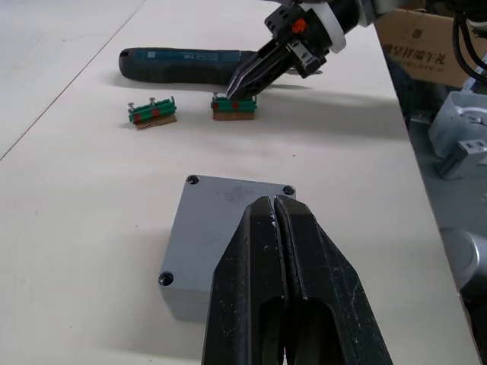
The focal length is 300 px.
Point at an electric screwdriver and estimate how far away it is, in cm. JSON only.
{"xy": [183, 62], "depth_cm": 33.9}
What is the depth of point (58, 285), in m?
0.203
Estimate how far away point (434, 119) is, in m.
1.293
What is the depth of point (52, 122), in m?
0.312
